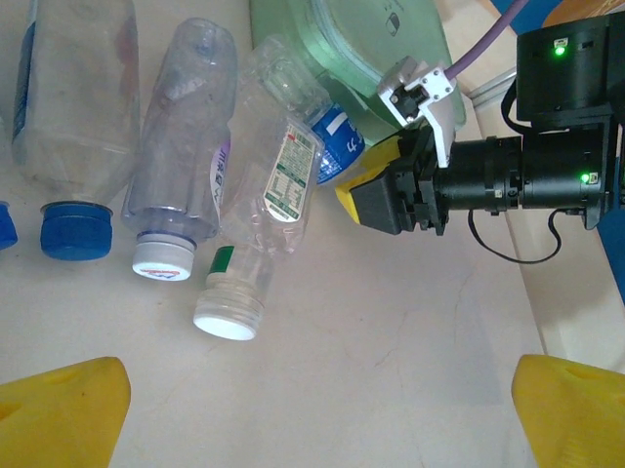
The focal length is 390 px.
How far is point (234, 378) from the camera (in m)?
0.26
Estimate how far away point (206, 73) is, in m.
0.26
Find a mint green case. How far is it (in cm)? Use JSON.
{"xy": [348, 41], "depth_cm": 31.7}
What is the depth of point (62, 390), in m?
0.07
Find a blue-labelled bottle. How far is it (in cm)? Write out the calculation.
Position in the image: (172, 204)
Opposite edges: (141, 140), (226, 159)
Apparent size = sqrt((226 - 141)^2 + (159 - 140)^2) = 87 px
Real size: about 5.0 cm
Depth = focal length * real size / apparent size = 390 * 5.0 / 87 = 22.4 cm
